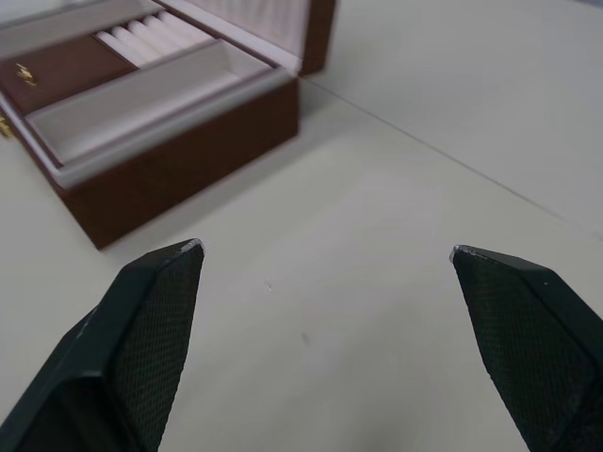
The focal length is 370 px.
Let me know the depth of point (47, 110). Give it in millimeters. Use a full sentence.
Point (47, 110) appears at a camera distance of 217 mm.
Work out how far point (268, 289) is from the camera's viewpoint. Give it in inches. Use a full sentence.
Relative to the camera, point (268, 289) sits at a depth of 7.9 in.
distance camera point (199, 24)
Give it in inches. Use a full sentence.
From where the picture was taken, point (199, 24) is about 12.0 in away.
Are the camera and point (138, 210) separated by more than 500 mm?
No.
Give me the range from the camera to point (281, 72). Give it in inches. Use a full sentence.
Point (281, 72) appears at a camera distance of 10.0 in.
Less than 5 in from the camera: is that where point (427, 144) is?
No.
